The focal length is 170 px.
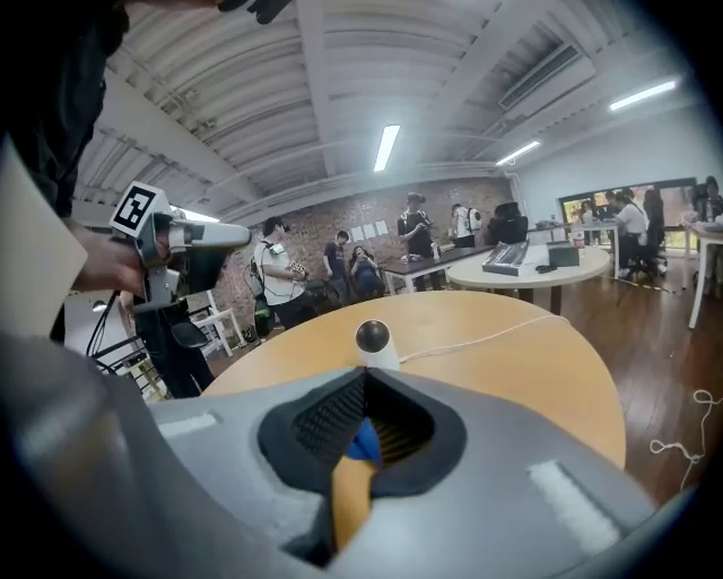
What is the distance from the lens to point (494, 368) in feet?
0.797

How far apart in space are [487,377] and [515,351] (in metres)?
0.090

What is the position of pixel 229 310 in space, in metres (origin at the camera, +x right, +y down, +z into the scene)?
(-2.573, 0.459, 2.709)

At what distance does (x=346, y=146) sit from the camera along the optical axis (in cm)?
232.3

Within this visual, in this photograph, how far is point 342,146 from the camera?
7.549ft

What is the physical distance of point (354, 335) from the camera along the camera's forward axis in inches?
21.66

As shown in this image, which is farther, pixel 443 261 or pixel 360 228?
pixel 360 228

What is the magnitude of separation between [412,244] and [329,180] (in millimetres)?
1990

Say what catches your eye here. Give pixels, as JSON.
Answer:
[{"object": "ribbed ceiling", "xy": [338, 68]}]

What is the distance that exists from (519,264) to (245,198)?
365.6 centimetres

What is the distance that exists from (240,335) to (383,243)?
3481mm

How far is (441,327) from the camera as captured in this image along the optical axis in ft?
1.446

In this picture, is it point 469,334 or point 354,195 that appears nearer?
point 469,334

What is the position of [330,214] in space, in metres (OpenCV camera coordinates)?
(-0.737, -1.499, 3.355)

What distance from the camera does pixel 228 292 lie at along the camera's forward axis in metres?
3.262

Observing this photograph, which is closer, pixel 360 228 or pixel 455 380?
pixel 455 380

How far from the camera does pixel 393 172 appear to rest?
3333 mm

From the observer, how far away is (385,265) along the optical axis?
3.599 metres
